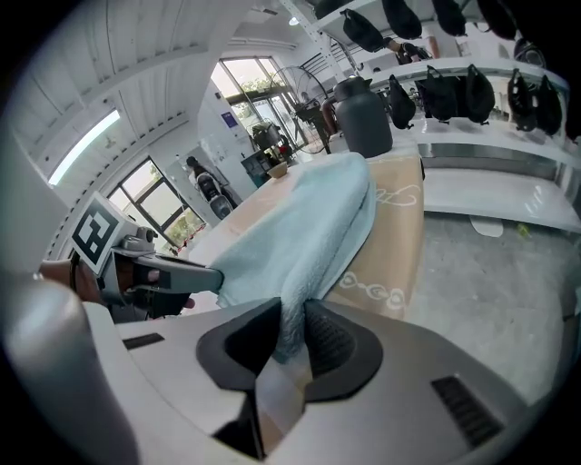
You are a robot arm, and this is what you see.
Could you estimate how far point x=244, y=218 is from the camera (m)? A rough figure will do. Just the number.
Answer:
0.5
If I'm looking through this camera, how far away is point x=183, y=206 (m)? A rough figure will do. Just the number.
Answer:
2.7
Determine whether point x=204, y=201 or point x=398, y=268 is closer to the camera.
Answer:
point x=398, y=268
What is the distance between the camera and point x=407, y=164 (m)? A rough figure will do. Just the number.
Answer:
0.2
